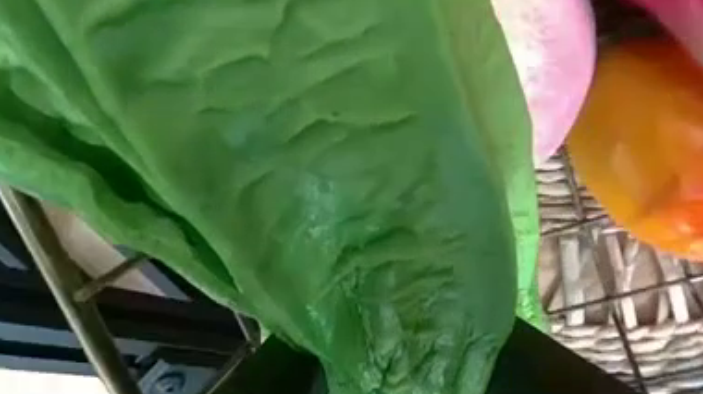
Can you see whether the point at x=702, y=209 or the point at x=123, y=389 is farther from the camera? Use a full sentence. Of the point at x=702, y=209 and the point at x=123, y=389, the one sitting further away is the point at x=702, y=209.
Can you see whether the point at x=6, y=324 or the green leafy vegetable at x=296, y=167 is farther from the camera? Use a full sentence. Of the point at x=6, y=324 and the green leafy vegetable at x=296, y=167, the one sitting further away is the point at x=6, y=324.
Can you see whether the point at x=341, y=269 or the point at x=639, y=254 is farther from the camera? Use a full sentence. Of the point at x=341, y=269 and the point at x=639, y=254, the one sitting further away is the point at x=639, y=254.
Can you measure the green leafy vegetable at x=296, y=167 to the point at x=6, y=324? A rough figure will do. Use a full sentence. The segment joining the green leafy vegetable at x=296, y=167 and the point at x=6, y=324 has a length of 5 inches.
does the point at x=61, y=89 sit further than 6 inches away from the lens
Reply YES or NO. NO
